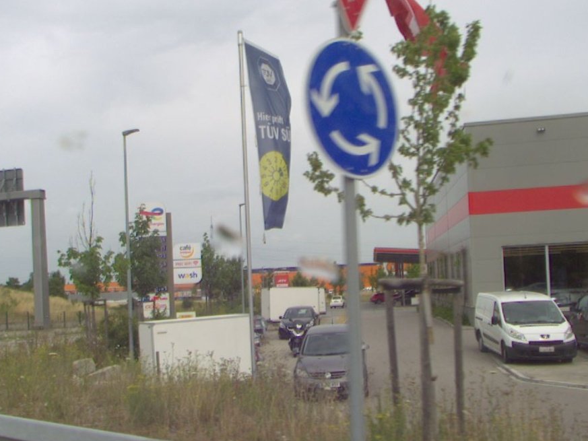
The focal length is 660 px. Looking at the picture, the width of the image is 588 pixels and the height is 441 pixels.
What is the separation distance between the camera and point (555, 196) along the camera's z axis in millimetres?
30890

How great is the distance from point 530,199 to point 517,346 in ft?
45.4

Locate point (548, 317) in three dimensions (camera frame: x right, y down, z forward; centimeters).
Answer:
(764, 286, 2064)

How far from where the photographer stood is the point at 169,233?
31.4 metres

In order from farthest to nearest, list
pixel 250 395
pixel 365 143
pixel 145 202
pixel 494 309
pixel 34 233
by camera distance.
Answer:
pixel 34 233 > pixel 145 202 > pixel 494 309 > pixel 250 395 > pixel 365 143

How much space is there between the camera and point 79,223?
20781mm

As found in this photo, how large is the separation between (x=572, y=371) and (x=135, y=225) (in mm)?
15746

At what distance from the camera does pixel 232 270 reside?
47.5 m

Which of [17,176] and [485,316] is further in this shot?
[17,176]

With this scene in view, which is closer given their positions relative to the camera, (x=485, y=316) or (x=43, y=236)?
(x=485, y=316)

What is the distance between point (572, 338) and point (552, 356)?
724 millimetres

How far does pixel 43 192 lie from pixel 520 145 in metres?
23.8

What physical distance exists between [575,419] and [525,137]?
20.5 metres

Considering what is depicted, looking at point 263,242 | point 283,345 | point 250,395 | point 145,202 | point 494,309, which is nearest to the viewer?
point 250,395

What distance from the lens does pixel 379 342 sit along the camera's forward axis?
91.6ft

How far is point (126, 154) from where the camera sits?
23.3m

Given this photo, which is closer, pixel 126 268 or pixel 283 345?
pixel 126 268

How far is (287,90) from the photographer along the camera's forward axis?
2.85 m

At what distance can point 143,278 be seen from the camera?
24355 millimetres

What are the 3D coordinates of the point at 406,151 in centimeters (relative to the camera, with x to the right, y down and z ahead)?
(54, -32, 332)

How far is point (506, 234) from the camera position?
31.0 metres

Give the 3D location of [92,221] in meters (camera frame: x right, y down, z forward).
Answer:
(-6.57, 0.02, 21.07)

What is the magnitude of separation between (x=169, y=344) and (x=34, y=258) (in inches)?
856
